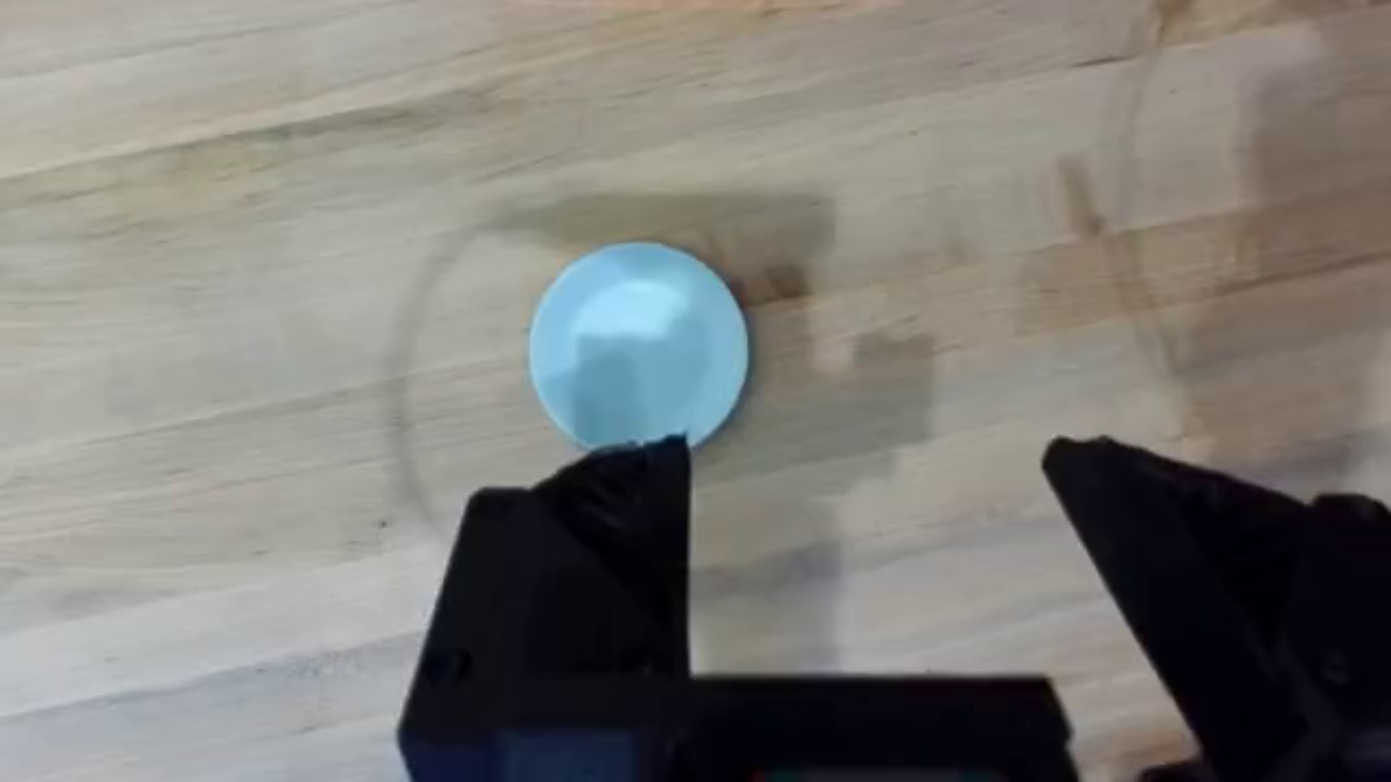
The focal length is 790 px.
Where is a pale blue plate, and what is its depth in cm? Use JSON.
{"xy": [640, 335], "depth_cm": 42.1}
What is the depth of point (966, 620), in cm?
45.6
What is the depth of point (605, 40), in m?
0.405
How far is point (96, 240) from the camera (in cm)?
40.3
